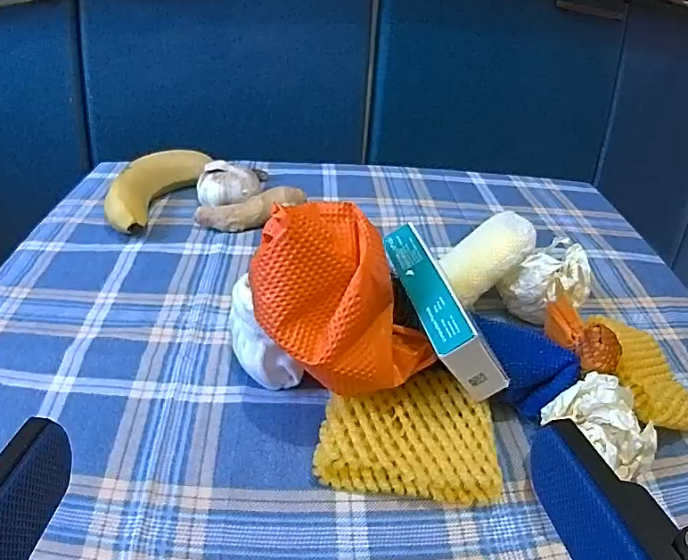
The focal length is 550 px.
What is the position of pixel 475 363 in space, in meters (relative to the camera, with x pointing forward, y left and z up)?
(0.240, -0.059, -0.037)

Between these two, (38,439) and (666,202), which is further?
(666,202)

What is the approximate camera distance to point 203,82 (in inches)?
25.24

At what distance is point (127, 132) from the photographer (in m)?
0.642

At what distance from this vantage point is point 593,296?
382 mm

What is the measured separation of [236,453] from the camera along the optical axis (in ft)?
0.810

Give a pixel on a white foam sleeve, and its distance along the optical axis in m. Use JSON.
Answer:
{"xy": [488, 257], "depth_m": 0.332}

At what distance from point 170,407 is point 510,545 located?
177 mm

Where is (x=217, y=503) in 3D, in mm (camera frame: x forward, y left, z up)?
(221, 54, -98)

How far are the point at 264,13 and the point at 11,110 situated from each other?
34.1 cm

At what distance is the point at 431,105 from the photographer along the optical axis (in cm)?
75.7

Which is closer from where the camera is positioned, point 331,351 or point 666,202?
point 331,351

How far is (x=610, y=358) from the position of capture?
0.814ft

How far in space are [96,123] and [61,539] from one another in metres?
0.562

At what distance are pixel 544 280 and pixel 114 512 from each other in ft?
0.884

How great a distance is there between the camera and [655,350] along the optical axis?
30.0 centimetres

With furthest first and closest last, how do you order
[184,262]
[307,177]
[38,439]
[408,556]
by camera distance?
[307,177] → [184,262] → [408,556] → [38,439]

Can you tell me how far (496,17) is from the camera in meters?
0.709

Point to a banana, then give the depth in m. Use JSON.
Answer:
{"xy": [154, 185], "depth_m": 0.457}
